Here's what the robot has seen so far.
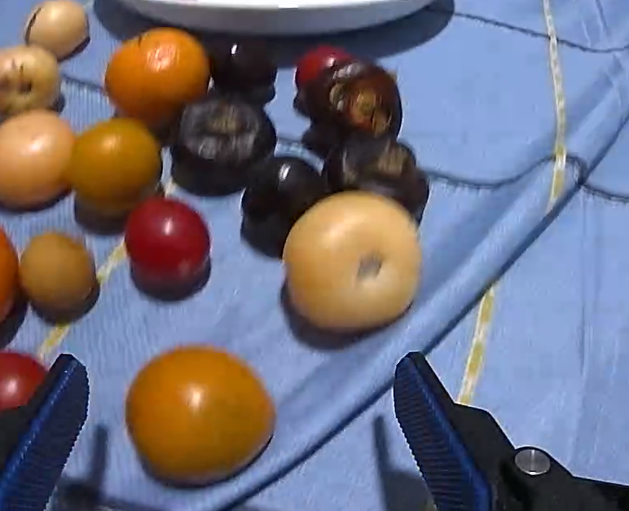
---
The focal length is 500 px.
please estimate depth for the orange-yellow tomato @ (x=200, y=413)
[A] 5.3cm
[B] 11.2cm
B
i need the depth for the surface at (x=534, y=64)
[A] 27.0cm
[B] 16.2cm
A
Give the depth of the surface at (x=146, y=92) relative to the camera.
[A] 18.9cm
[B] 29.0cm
A
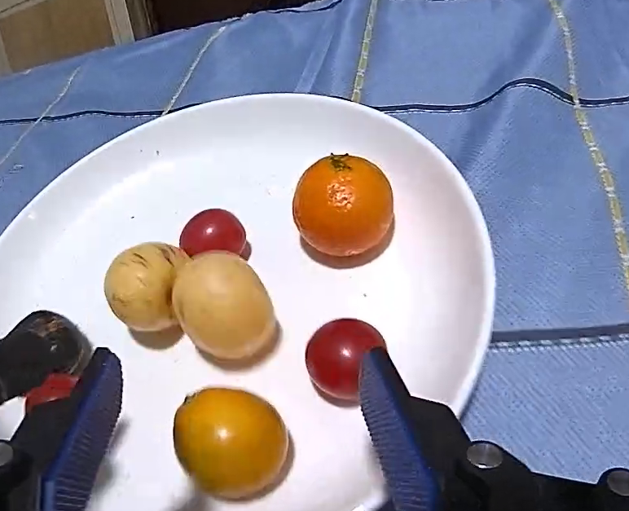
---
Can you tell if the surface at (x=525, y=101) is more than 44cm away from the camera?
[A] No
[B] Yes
A
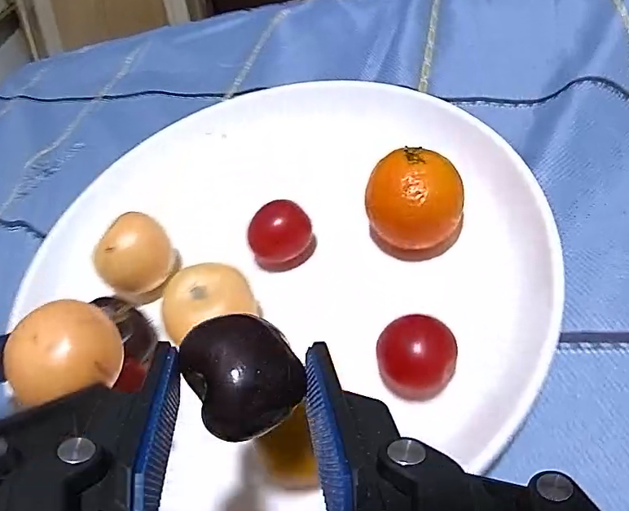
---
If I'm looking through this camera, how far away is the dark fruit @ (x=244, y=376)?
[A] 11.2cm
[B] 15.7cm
A
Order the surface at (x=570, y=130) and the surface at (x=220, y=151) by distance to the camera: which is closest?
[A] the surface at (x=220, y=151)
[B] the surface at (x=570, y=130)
B
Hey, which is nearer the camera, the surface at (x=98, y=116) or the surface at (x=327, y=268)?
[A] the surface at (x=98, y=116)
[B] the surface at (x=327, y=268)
B
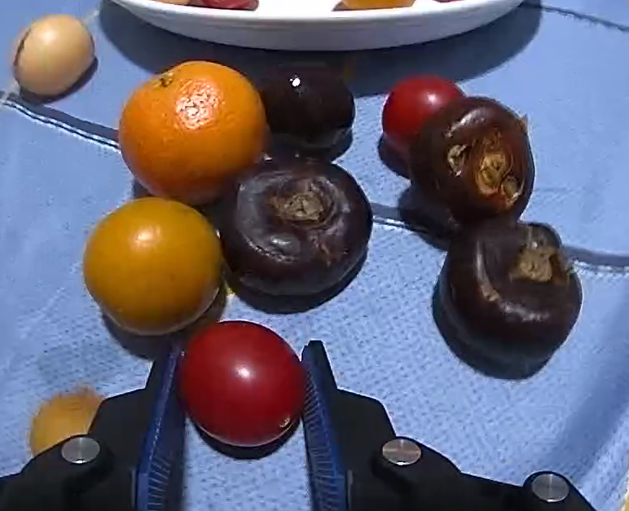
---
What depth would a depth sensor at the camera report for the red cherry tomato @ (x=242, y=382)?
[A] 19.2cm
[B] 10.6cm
B
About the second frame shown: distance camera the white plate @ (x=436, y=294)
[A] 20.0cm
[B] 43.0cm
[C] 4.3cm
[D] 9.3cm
A
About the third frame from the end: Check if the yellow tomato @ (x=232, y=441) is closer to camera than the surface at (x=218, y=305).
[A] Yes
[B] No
A
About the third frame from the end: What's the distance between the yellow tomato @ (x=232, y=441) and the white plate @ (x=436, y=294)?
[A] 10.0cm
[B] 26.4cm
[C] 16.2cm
A
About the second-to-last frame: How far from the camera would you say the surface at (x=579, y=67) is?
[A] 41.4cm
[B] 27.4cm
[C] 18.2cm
B
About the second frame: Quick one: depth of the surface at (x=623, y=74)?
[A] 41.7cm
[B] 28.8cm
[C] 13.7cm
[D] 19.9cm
B
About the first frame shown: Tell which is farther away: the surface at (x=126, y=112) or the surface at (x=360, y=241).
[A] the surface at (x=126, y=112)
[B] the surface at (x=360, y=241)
A
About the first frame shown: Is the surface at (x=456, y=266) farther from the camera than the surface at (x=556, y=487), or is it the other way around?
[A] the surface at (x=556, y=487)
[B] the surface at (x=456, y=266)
B
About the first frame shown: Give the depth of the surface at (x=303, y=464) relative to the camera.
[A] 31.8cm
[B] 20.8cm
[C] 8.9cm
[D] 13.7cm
D
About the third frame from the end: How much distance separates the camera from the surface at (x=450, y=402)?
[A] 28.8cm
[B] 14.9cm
B
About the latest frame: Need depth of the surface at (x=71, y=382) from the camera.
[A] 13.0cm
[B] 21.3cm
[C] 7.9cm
A
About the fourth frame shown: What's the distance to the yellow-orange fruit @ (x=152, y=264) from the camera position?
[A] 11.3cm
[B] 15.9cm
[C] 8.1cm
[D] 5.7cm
A
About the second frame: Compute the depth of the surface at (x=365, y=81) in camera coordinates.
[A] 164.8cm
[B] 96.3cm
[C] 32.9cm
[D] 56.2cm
C
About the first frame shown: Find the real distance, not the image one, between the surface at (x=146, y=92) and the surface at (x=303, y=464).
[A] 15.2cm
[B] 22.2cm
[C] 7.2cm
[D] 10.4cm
A
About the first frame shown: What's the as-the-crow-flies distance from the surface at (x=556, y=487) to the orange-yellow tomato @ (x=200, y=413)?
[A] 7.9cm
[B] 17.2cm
A
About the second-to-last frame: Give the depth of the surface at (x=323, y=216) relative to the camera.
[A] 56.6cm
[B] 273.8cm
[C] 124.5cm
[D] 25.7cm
D
